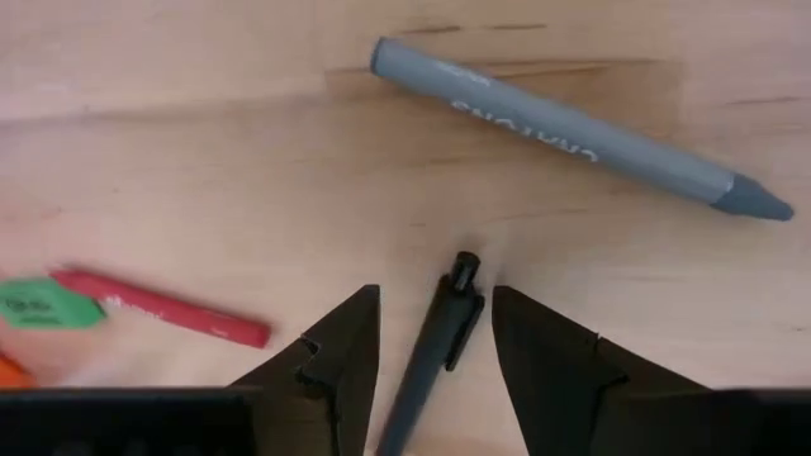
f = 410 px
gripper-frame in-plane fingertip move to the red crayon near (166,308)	left 94 millimeters, down 21 millimeters
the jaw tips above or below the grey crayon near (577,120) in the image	below
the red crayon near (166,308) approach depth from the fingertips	30 millimeters
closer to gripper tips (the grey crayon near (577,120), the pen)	the pen
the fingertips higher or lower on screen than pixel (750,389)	higher
